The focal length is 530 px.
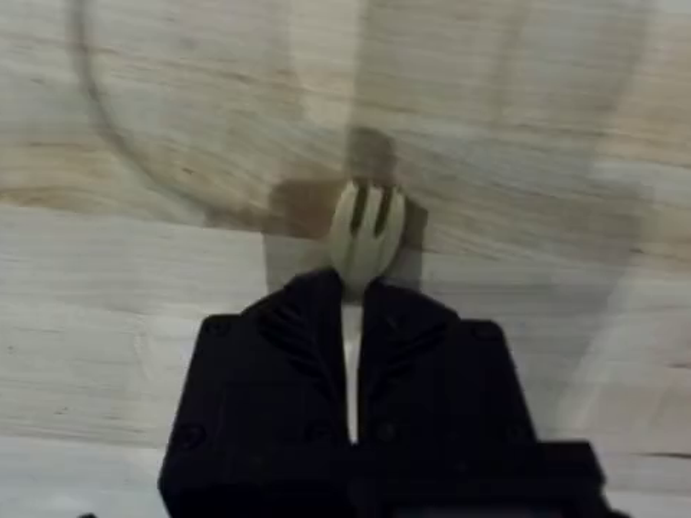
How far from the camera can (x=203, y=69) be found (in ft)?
0.530

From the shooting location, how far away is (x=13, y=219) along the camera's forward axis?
0.194m

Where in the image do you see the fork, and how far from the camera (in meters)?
[363,229], 0.199 meters

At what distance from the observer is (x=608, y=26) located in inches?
6.00

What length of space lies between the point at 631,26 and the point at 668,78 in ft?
0.071

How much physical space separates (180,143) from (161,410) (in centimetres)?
14.0

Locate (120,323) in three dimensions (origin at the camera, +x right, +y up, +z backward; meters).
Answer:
(-0.095, -0.027, -0.222)

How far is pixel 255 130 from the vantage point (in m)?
0.173

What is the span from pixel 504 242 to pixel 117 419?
0.656 ft

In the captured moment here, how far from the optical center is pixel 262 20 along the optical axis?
0.153 m

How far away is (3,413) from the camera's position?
0.256 metres

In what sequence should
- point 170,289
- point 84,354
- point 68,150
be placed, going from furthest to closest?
point 84,354 → point 170,289 → point 68,150

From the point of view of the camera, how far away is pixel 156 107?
169mm

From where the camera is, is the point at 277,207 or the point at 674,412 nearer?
the point at 277,207

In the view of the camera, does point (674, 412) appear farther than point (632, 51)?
Yes

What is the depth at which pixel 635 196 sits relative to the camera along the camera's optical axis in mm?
183

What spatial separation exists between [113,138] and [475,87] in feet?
0.392

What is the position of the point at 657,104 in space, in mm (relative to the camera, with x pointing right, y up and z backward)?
(98, 49, -165)
